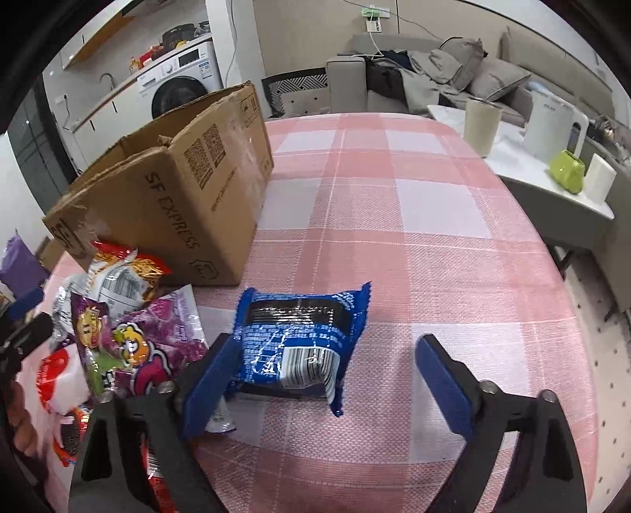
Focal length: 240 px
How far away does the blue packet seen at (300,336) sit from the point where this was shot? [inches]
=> Estimated at 4.2 inches.
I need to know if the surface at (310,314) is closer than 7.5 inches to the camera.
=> yes
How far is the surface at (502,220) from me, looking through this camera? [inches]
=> Somewhere near 7.8 inches.
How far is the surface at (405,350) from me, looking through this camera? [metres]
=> It's about 0.137 metres away.
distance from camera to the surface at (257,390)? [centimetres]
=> It's 10.7 centimetres away.
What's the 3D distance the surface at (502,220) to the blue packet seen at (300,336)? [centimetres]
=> approx 23.0 centimetres
